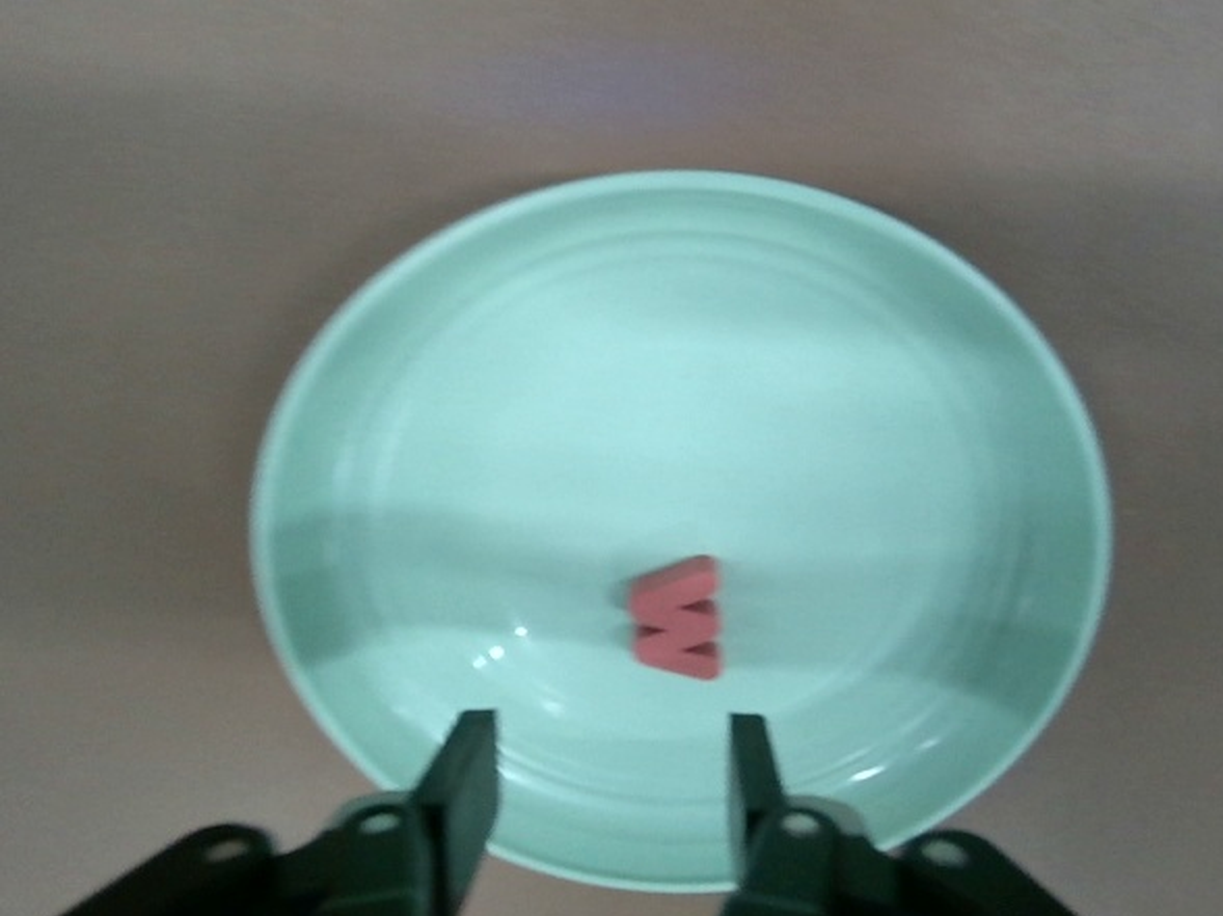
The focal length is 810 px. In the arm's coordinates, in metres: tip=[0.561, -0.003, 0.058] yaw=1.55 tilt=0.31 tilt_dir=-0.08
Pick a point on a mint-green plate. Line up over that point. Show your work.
Mint-green plate: pixel (615, 379)
Where the gripper would land: (629, 615)
Offset right in the picture ≈ -0.002 m
Offset up in the picture ≈ 0.064 m
Picture right, in the arm's axes = (cos(yaw), sin(yaw)) = (cos(1.55), sin(1.55)) = (0.021, 1.000)
Picture up, in the arm's axes = (-sin(yaw), cos(yaw)) = (-1.000, 0.021)
Move = offset right × picture right + offset up × picture up = -0.002 × (0.021, 1.000) + 0.064 × (-1.000, 0.021) = (-0.064, -0.001) m
Goal = tip + move = (0.561, -0.003) + (-0.064, -0.001) = (0.497, -0.004) m
Distance to move = √((-0.064)² + (-0.001)²) = 0.064 m
Lined up before the move (within 0.02 m)? 0.064 ≥ 0.02, so no
